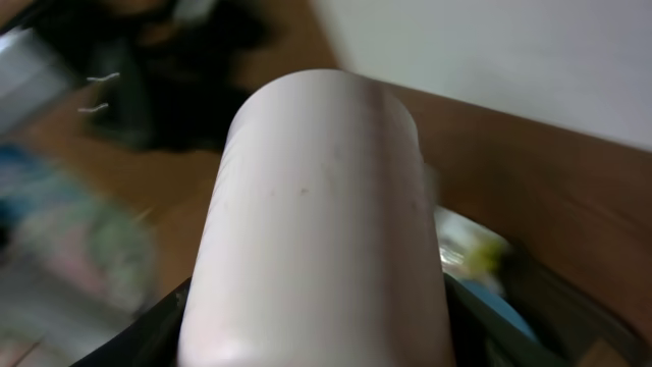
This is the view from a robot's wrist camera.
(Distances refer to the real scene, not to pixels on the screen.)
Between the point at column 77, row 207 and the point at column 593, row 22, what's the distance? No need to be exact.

about 1148 mm

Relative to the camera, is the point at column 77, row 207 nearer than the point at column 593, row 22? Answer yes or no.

no

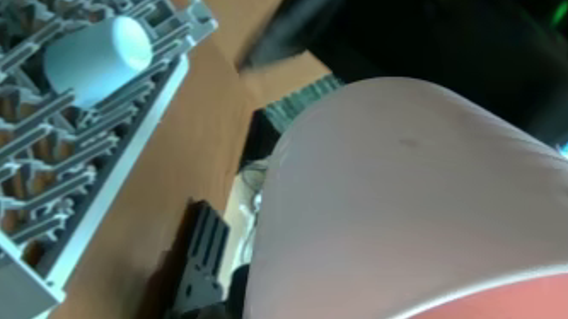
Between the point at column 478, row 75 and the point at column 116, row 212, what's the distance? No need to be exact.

about 467 mm

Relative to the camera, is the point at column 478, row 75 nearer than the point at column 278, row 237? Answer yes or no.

no

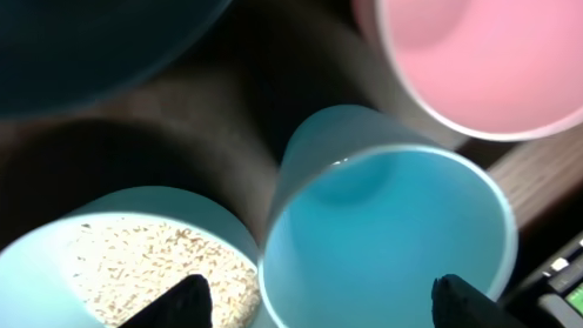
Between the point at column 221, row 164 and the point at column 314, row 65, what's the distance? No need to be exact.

about 62 mm

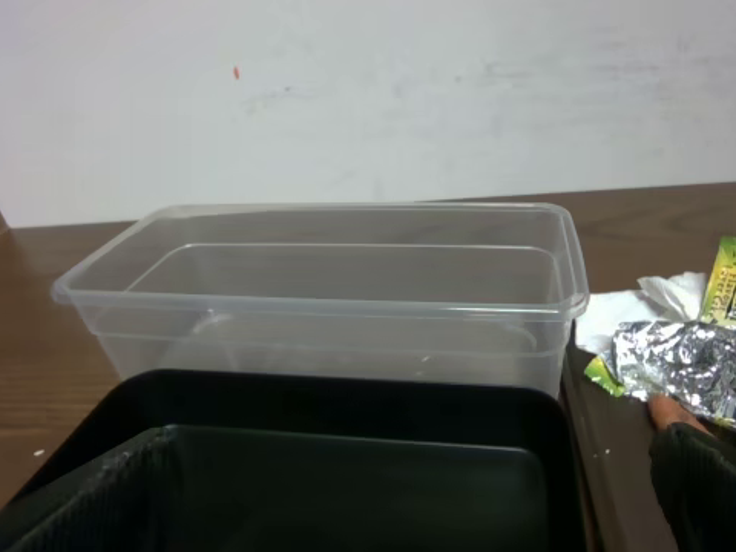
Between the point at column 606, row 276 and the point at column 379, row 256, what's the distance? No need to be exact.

about 208 mm

